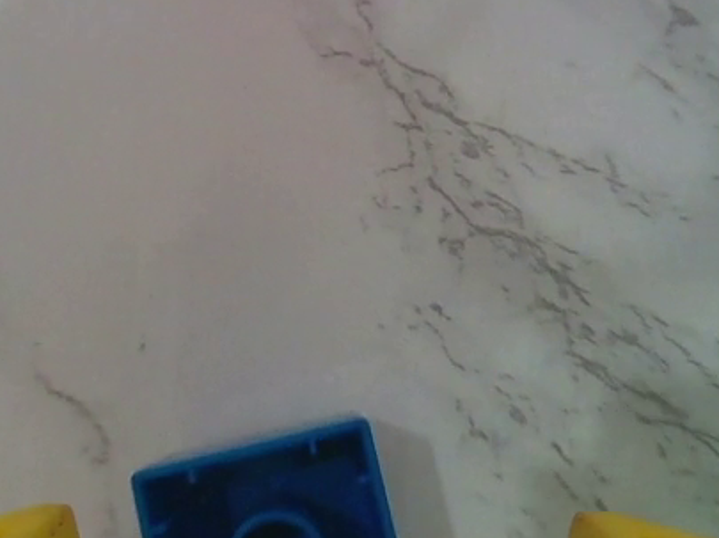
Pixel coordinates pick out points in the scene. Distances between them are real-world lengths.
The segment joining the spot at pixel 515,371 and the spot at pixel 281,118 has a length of 6 cm.
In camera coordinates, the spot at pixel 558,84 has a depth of 12 cm.
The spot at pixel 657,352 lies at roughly 12 cm from the camera.
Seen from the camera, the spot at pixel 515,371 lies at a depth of 12 cm.
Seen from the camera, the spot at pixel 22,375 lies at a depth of 11 cm.
